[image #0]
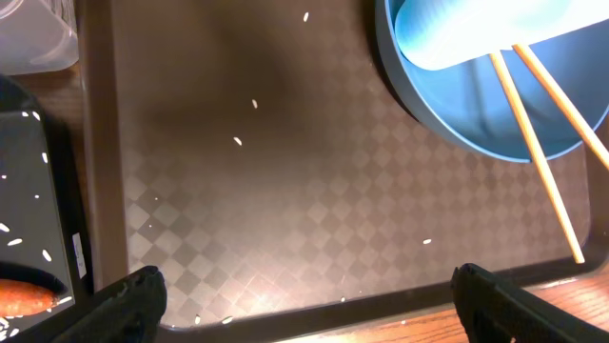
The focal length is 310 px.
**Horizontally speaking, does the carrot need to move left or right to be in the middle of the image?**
right

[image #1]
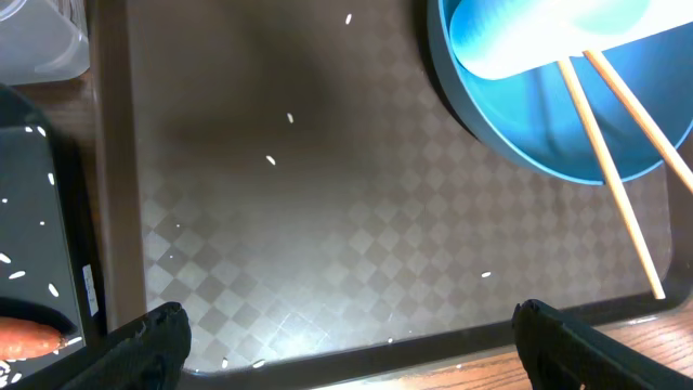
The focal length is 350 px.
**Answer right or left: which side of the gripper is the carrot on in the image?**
left

